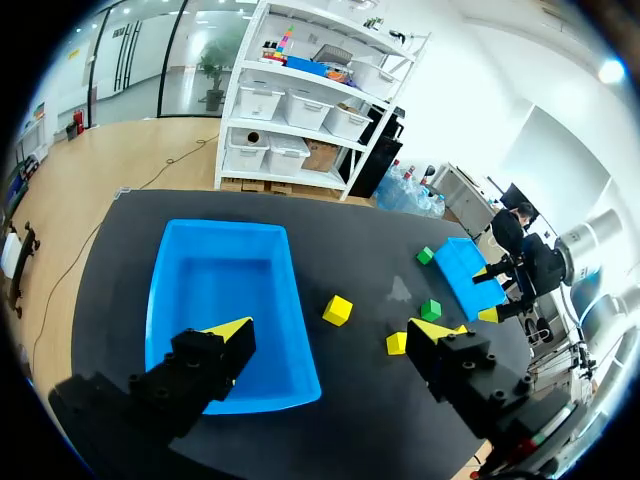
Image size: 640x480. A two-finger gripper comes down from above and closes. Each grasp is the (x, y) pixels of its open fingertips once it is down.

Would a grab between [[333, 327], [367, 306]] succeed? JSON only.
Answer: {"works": false, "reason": "slips"}

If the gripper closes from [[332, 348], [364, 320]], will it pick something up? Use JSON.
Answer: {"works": false, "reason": "misses"}

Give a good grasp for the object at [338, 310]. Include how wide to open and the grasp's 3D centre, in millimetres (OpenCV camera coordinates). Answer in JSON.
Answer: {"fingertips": [[319, 305], [349, 320]], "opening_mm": 53, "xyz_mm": [8, 104, 307]}

